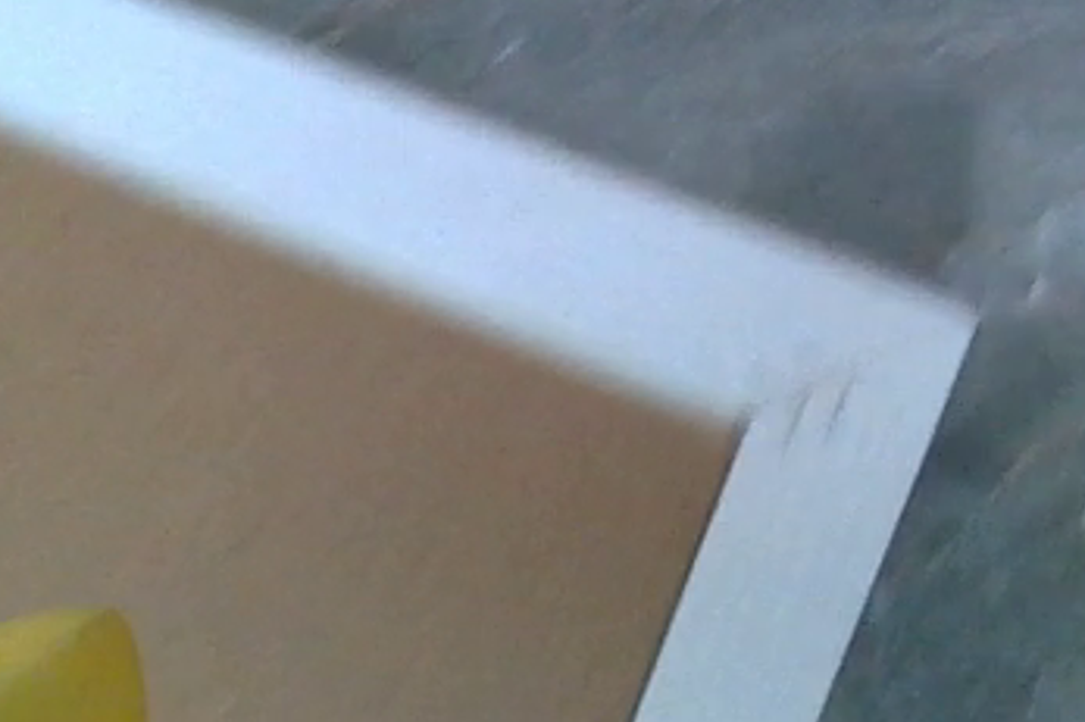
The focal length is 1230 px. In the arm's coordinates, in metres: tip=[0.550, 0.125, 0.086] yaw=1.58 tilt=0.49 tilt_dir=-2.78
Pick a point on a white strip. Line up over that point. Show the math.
White strip: at (680, 301)
Spot straight below the gripper: (739, 538)
Gap right in the image: about -0.007 m
Gap up in the image: about 0.025 m
Image right, in the arm's axes = (cos(yaw), sin(yaw)) = (cos(1.58), sin(1.58)) = (-0.009, 1.000)
Image up, in the arm's axes = (-sin(yaw), cos(yaw)) = (-1.000, -0.009)
Move = gap right * image right + gap up * image up = -0.007 * (-0.009, 1.000) + 0.025 * (-1.000, -0.009) = (-0.025, -0.007) m
Target = tip + move = (0.550, 0.125) + (-0.025, -0.007) = (0.525, 0.118) m
Length of the move = sqrt((-0.025)^2 + (-0.007)^2) = 0.026 m
Lined up to begin with (within 0.02 m)? 0.026 >= 0.02, so no
